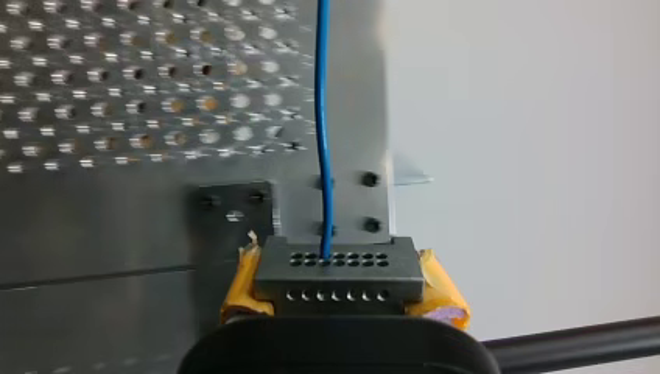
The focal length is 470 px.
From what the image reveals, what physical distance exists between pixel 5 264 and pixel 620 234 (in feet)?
1.377

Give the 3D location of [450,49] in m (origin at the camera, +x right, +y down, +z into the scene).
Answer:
(0.080, -0.102, 0.319)

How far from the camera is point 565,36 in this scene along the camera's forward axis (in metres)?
0.329

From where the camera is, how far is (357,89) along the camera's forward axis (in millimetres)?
299

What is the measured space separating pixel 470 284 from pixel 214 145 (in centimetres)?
20.6

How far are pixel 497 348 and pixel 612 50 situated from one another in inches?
9.19

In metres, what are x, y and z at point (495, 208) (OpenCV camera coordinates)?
(0.118, 0.006, 0.338)

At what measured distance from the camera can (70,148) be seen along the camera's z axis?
281 mm

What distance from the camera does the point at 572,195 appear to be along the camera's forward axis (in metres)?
0.345

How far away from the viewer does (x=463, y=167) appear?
13.01 inches

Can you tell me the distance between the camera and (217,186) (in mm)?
290

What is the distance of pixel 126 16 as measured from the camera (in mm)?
278

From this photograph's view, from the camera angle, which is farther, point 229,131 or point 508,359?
point 508,359

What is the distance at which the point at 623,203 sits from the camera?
1.155 ft

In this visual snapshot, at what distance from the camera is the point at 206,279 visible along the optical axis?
0.971ft

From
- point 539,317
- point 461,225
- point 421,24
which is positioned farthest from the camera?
point 539,317

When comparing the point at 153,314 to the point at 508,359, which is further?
the point at 508,359

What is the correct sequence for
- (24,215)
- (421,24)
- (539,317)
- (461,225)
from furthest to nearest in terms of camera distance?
(539,317), (461,225), (421,24), (24,215)

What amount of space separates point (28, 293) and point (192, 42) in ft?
0.592

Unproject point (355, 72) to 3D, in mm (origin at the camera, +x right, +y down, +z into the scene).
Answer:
(15, -81, 297)

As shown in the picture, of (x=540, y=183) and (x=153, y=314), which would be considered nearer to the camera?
(x=153, y=314)

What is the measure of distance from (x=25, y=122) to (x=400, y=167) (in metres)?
0.234

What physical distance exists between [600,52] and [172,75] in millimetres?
293
